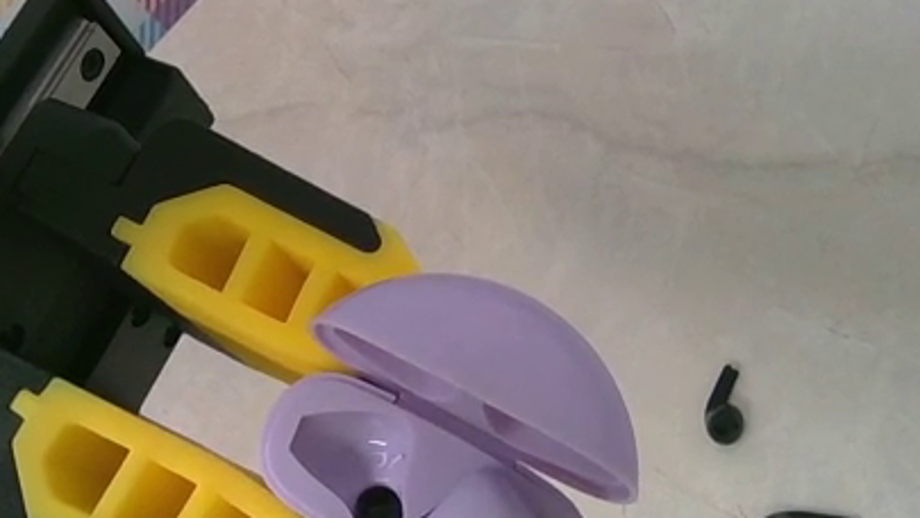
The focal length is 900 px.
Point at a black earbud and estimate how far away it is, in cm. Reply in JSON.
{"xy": [725, 421], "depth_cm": 33.3}
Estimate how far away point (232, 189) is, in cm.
13.5
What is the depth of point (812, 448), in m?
0.321
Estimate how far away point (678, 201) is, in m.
0.394
